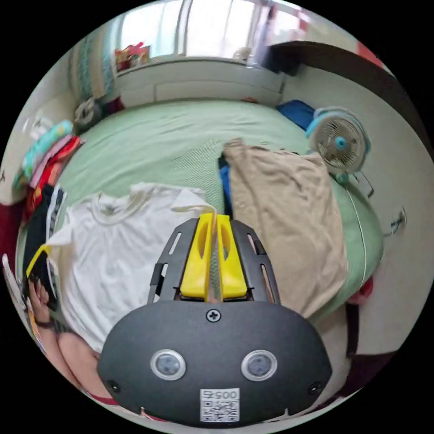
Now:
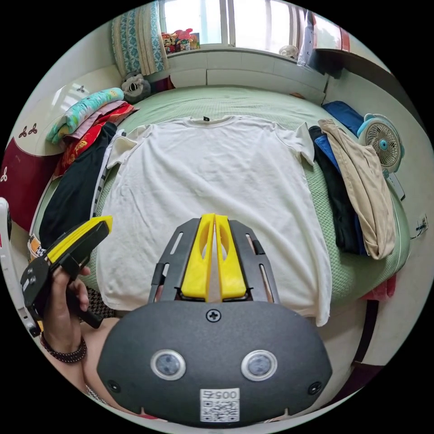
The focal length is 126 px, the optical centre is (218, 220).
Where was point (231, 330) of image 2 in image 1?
on the gripper
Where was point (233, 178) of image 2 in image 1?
[126, 242]
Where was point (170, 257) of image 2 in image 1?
on the gripper
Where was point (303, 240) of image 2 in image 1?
hidden
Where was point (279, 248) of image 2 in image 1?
hidden
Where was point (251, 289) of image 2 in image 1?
on the gripper
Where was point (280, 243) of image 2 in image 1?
hidden
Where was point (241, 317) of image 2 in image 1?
on the gripper
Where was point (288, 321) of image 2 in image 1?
on the gripper
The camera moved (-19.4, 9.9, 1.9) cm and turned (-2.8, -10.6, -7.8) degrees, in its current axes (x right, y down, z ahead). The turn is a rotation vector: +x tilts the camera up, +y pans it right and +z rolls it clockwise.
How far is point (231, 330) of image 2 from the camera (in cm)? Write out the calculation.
Match in image 1: it moves with the camera, so can't triangulate
Estimated depth: about 3.9 cm
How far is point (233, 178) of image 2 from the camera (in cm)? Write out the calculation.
Match in image 1: (126, 242)
Lens distortion: too large to triangulate
Estimated depth: about 25.1 cm
